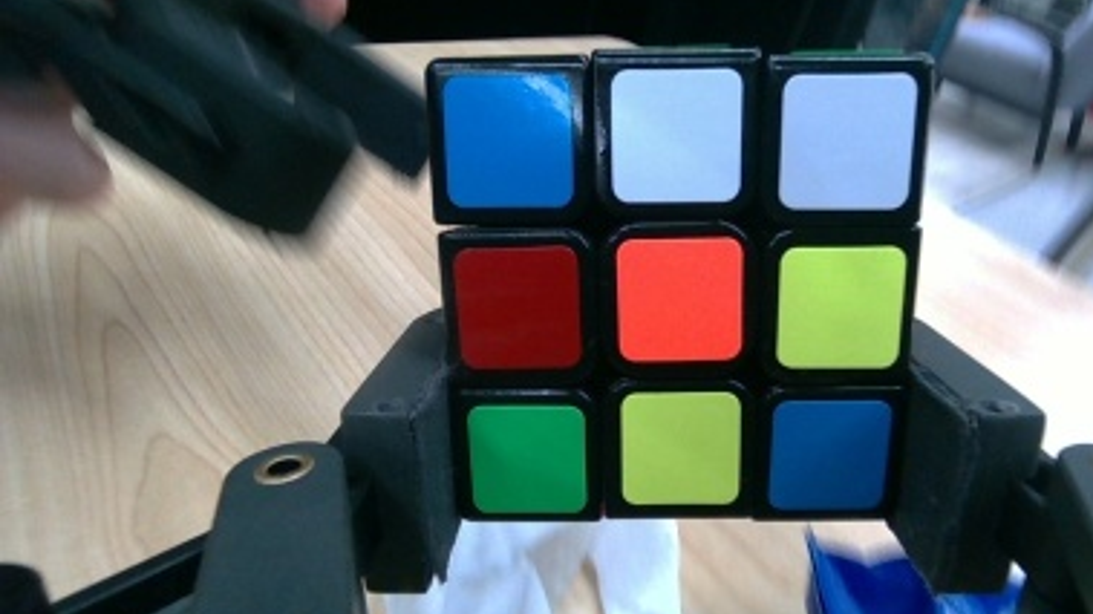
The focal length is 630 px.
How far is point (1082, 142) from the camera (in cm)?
319.7
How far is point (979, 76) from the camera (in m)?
2.690
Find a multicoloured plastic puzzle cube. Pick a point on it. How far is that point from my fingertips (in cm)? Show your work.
Where the fingertips would meet: at (658, 344), depth ≈ 11.2 cm
Multicoloured plastic puzzle cube: at (676, 188), depth ≈ 7.3 cm
Ahead = object depth − fingertip depth = 7.3 − 11.2 = -3.9 cm
Right of the fingertips ≈ -0.1 cm
Down from the fingertips ≈ -2.0 cm
Straight-line distance = √(ahead² + right² + down²) = √((-3.9)² + (-0.1)² + (-2.0)²) = 4.4 cm
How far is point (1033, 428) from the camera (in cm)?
6.7
